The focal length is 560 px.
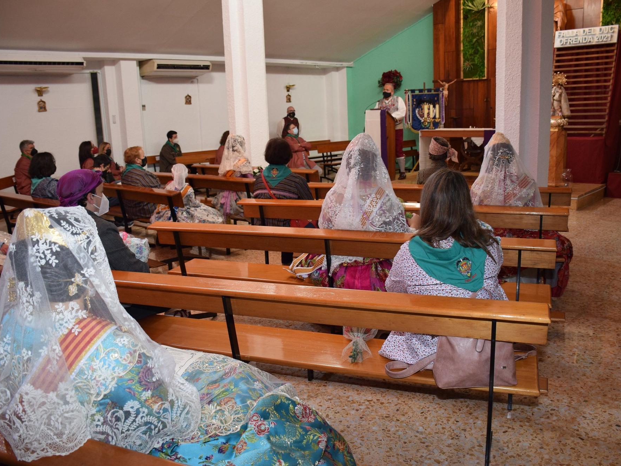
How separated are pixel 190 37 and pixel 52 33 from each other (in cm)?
228

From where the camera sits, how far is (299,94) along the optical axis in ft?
41.5

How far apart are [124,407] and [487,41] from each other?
433 inches

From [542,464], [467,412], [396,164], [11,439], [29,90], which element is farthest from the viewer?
[396,164]

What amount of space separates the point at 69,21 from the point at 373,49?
697 cm

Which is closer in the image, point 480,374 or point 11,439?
point 11,439

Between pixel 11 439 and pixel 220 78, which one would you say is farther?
pixel 220 78

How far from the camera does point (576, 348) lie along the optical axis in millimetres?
3093

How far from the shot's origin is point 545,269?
3744 millimetres

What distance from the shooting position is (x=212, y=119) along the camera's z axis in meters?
11.2

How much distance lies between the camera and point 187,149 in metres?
10.9

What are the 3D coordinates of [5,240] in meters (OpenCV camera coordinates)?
(-2.32, 0.06, 4.26)

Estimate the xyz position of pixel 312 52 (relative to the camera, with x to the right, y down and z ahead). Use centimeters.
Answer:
(5, -384, 1185)

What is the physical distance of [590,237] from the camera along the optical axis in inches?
216

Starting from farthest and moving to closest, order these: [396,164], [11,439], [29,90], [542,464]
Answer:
[396,164]
[29,90]
[542,464]
[11,439]

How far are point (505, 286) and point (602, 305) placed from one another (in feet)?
3.36

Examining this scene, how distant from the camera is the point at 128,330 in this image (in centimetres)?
148

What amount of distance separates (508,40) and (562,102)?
102 inches

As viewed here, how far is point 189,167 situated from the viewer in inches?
383

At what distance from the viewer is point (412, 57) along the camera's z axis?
12098mm

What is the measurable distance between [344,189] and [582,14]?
321 inches

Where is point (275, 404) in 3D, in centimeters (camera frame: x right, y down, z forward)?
(-10, 48, 155)

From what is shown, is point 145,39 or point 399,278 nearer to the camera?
point 399,278
